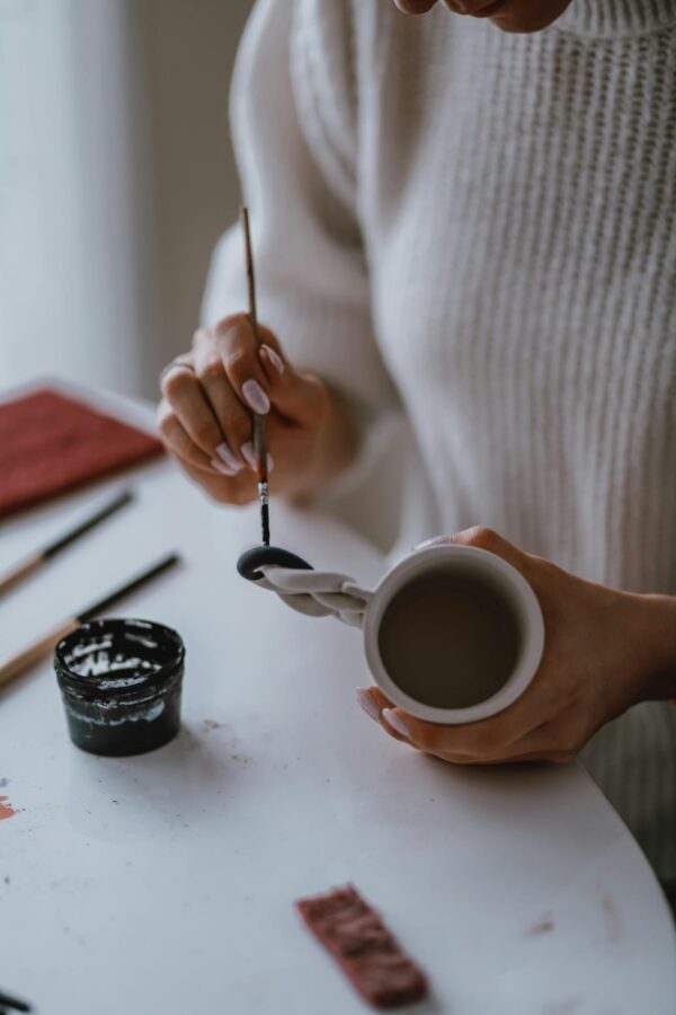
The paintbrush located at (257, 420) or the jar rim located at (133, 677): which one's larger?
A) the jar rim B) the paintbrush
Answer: B
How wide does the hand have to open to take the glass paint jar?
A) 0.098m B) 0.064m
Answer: B
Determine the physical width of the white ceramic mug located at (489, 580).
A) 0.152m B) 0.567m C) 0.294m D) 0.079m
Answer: D
